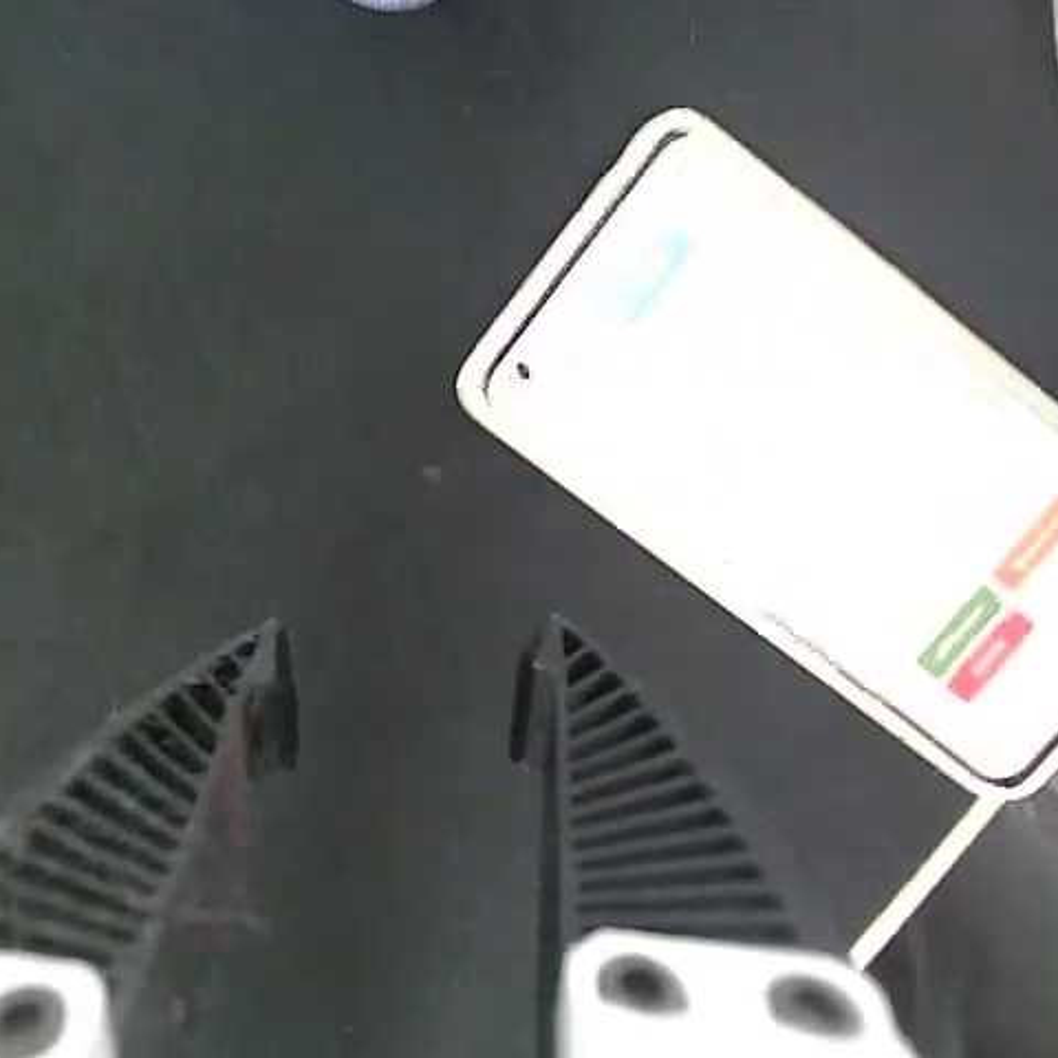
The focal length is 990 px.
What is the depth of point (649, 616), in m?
0.231
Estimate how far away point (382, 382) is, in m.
0.225
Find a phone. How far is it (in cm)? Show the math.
Position in the image: (801, 441)
Endpoints: (728, 607), (951, 317)
Span in the image = sqrt((951 - 728)^2 + (607 - 317)^2) = 366 px
Actual span ≈ 8.0 cm
Depth = focal length * actual span / span in the image = 990 * 8.0 / 366 = 21.6 cm
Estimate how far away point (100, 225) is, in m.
0.221
